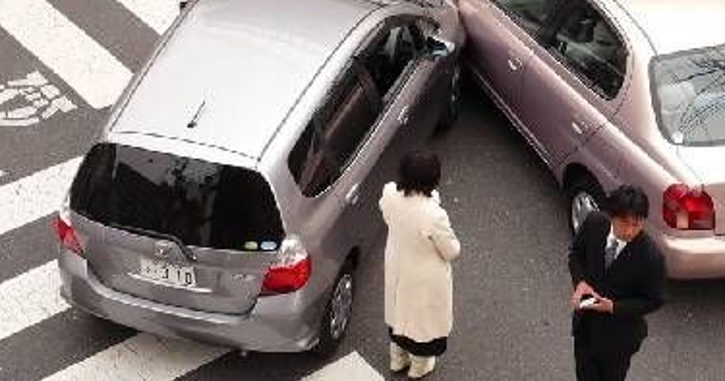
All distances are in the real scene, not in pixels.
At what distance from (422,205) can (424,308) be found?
74 centimetres

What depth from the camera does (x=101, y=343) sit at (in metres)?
8.41

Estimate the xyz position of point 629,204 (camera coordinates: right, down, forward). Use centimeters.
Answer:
(131, 7, 639)

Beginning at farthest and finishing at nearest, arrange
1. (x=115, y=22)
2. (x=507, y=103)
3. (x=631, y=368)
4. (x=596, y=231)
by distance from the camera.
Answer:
(x=115, y=22), (x=507, y=103), (x=631, y=368), (x=596, y=231)

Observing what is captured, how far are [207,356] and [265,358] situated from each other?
14.4 inches

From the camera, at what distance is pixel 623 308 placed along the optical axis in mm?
6671

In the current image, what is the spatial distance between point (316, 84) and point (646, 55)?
218 centimetres

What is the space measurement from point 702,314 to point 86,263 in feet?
13.0

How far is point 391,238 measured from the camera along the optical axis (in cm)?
724

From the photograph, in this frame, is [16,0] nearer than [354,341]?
No

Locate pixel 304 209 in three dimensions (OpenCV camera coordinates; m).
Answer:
(-0.33, 0.11, 7.59)

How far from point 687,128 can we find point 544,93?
128 cm

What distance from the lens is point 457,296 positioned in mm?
8738

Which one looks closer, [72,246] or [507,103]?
[72,246]

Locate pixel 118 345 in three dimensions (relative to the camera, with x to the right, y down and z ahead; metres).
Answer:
(-1.54, 0.98, 8.39)

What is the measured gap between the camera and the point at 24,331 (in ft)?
27.9

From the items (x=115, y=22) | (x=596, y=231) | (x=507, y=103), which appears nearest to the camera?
(x=596, y=231)

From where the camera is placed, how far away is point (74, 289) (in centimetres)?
794

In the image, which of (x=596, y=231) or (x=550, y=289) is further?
(x=550, y=289)

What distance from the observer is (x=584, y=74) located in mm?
8863

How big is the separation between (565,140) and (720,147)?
1240mm

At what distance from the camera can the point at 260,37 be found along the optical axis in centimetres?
820

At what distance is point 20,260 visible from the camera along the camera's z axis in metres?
9.05
